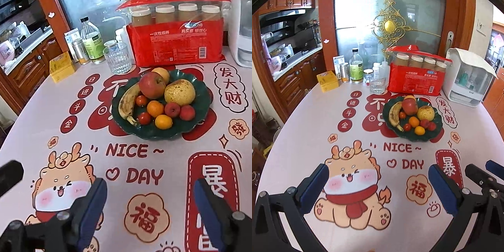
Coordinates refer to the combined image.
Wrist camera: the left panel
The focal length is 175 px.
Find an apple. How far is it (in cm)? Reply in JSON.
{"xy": [152, 84], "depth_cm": 37.7}
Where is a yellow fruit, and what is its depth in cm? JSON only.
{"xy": [162, 73], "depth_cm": 42.1}
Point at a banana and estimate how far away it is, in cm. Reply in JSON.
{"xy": [128, 103], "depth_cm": 39.1}
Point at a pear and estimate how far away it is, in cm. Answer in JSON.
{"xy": [179, 93], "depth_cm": 35.5}
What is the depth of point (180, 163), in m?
0.32
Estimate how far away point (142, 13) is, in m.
0.38
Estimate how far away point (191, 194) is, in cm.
28.4
